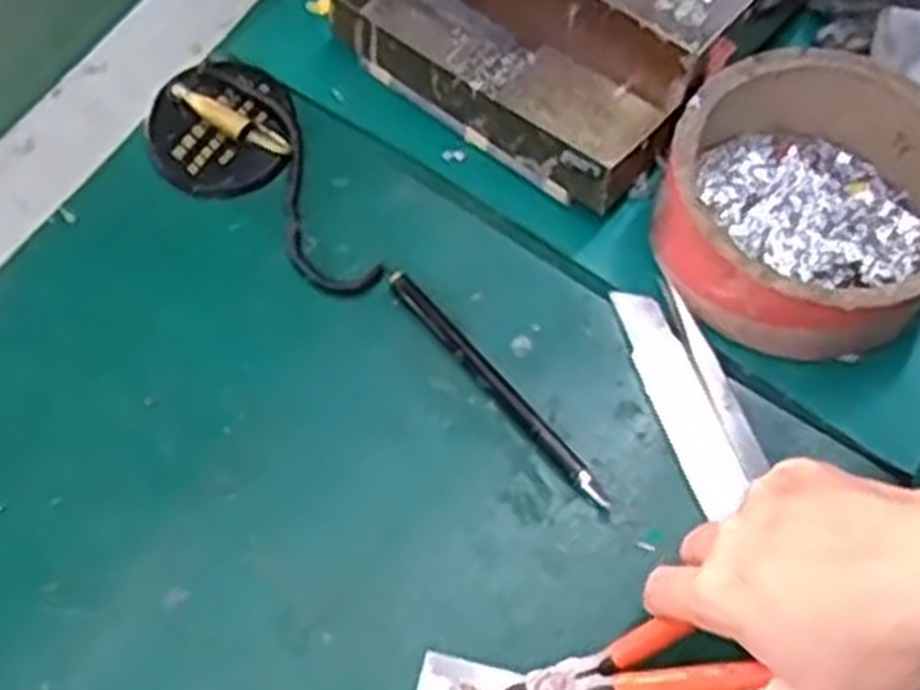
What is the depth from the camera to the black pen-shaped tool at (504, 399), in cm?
46.8
